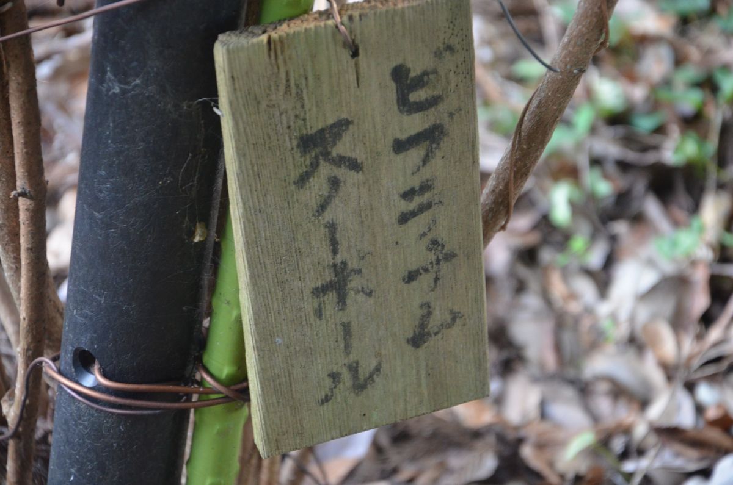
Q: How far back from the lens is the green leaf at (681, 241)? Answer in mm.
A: 828
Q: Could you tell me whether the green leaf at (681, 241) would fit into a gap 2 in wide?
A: Yes.
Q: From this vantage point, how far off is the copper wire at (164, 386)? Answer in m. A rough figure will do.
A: 0.44
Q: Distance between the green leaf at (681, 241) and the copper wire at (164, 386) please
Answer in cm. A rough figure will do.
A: 49
